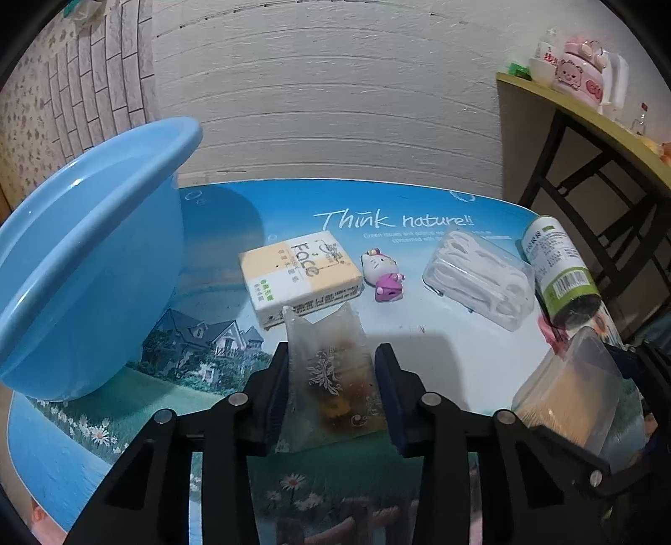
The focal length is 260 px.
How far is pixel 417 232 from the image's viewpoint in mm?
208

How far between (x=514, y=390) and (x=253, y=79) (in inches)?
28.61

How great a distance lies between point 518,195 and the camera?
0.670 meters

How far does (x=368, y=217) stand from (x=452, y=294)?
0.100m

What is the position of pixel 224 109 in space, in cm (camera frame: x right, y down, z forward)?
(-28.8, -45.7, 51.7)

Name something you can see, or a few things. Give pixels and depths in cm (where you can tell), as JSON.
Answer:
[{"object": "blue basin", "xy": [84, 268]}, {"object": "tissue pack", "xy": [300, 276], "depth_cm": 13.7}, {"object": "Hello Kitty toy", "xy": [383, 272], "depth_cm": 15.2}, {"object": "table", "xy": [419, 356], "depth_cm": 13.4}, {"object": "shelf", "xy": [587, 121]}, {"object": "clear tea sachet", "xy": [331, 373]}]

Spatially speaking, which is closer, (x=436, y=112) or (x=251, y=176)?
(x=436, y=112)

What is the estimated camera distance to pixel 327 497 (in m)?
0.084

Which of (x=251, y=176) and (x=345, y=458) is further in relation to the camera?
(x=251, y=176)

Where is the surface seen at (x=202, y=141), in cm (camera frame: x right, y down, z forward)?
(-37.5, -40.6, 58.1)

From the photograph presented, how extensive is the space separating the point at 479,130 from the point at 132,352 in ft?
2.648

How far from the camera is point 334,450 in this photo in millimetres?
100

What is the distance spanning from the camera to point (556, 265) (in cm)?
14.4

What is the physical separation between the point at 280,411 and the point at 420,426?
0.048 metres

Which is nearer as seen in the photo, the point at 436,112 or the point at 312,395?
the point at 312,395

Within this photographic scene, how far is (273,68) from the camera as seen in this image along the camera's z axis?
0.443 m

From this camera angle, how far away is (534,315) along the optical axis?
155 mm

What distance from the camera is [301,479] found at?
9.0 centimetres
